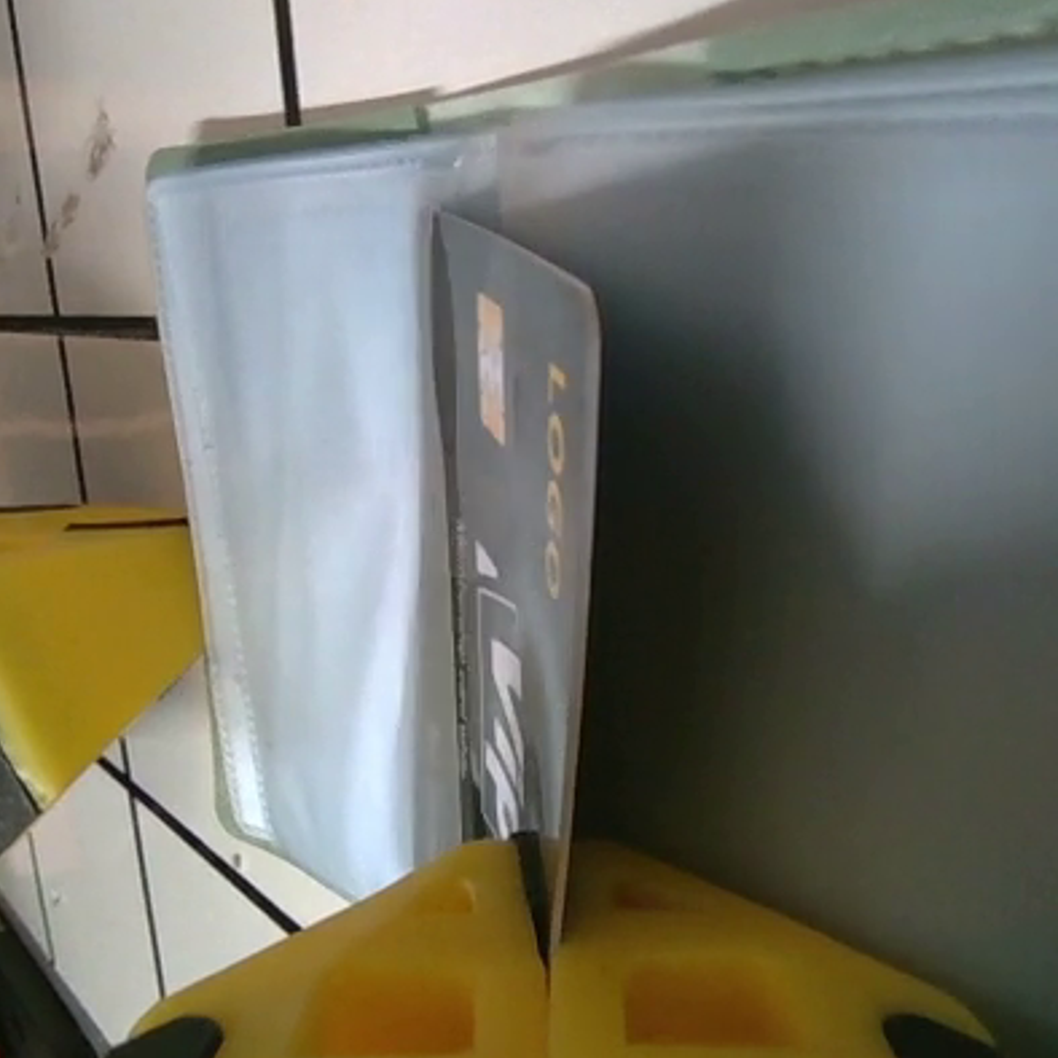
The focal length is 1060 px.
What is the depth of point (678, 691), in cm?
9.2
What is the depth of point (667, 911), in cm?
7.7
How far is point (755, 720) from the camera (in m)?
0.087
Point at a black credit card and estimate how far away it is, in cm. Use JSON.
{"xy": [522, 557], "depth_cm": 9.0}
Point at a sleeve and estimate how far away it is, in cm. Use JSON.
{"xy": [312, 530], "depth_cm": 13.0}
